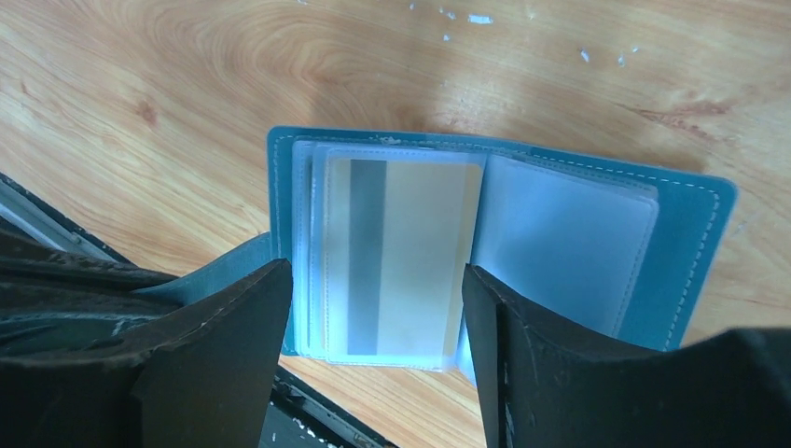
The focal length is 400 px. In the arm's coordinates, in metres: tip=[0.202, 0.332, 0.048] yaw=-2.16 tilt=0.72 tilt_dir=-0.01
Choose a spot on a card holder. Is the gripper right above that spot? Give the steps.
Card holder: pixel (692, 245)
Going straight down, the gripper lands at: (382, 264)
Error right in the image ≈ 0.100 m
Error up in the image ≈ 0.014 m
Image right, in the arm's axes = (cos(yaw), sin(yaw)) = (cos(-2.16), sin(-2.16)) = (-0.556, -0.831)
Image up, in the arm's axes = (-sin(yaw), cos(yaw)) = (0.831, -0.556)
Move = error right · image right + error up · image up = 0.100 · (-0.556, -0.831) + 0.014 · (0.831, -0.556) = (-0.044, -0.091) m
Target = tip + move = (0.202, 0.332) + (-0.044, -0.091) = (0.158, 0.241) m
Length of the move = √((-0.044)² + (-0.091)²) = 0.101 m
Lined up (within 0.02 m)? 0.101 ≥ 0.02, so no
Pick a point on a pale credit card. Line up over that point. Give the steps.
Pale credit card: pixel (410, 245)
Going straight down, the gripper lands at: (382, 264)
Error right in the image ≈ 0.009 m
Error up in the image ≈ 0.007 m
Image right, in the arm's axes = (cos(yaw), sin(yaw)) = (cos(-2.16), sin(-2.16)) = (-0.556, -0.831)
Image up, in the arm's axes = (-sin(yaw), cos(yaw)) = (0.831, -0.556)
Move = error right · image right + error up · image up = 0.009 · (-0.556, -0.831) + 0.007 · (0.831, -0.556) = (0.001, -0.011) m
Target = tip + move = (0.202, 0.332) + (0.001, -0.011) = (0.203, 0.321) m
Length of the move = √(0.001² + (-0.011)²) = 0.011 m
Lined up to begin with (within 0.02 m)? 0.011 < 0.02, so yes
